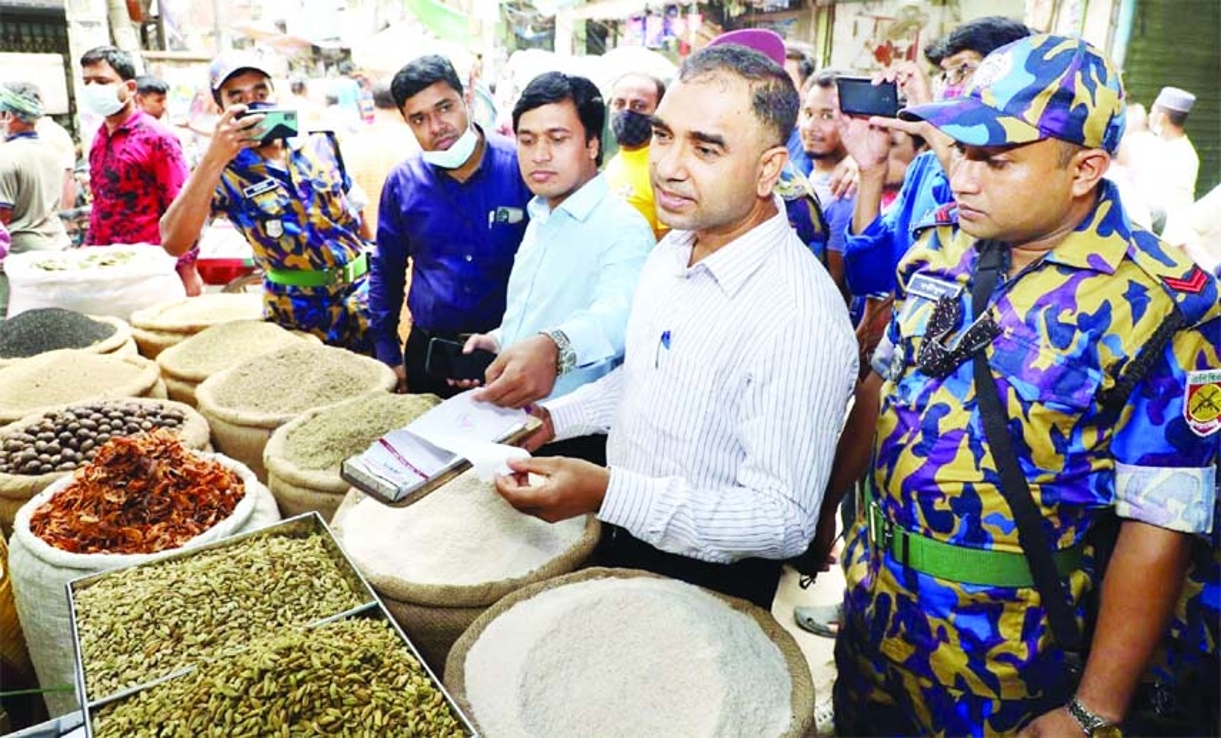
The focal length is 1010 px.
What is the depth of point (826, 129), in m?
2.87
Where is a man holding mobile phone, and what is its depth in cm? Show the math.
Position in the image: (566, 257)
Edge pixels: (554, 451), (574, 77)
Apparent span = sqrt((574 - 554)^2 + (451 - 77)^2) = 375 px
True span ≈ 81.8 cm
Depth = focal length * true span / apparent span = 1010 * 81.8 / 375 = 220.3 cm
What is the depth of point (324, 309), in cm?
299.7
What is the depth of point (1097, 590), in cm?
145.5
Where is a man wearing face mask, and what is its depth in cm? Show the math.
Position in the image: (443, 226)
Edge pixels: (429, 391), (451, 66)
Apparent span = sqrt((451 - 429)^2 + (391 - 66)^2) = 326 px
True span ≈ 83.5 cm
Depth = focal length * true span / apparent span = 1010 * 83.5 / 326 = 258.7 cm
